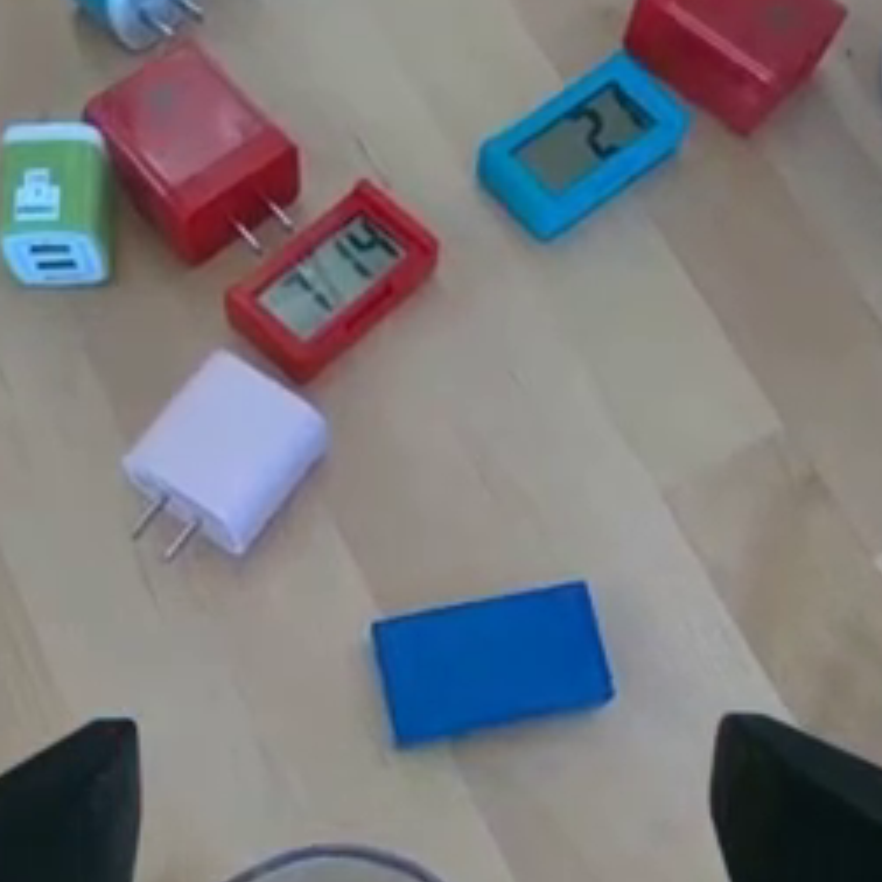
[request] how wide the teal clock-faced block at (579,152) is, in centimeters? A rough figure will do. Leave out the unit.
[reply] 4
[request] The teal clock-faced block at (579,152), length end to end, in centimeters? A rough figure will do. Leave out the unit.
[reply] 7
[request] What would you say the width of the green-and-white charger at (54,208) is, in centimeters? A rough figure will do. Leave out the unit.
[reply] 3
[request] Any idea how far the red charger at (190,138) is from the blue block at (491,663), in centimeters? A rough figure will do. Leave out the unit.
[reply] 19
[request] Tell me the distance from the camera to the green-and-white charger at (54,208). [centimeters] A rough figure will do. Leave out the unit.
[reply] 34
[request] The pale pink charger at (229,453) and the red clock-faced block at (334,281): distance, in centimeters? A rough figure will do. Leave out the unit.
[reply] 7
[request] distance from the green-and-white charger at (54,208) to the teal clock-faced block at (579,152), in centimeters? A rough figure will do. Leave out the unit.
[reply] 17
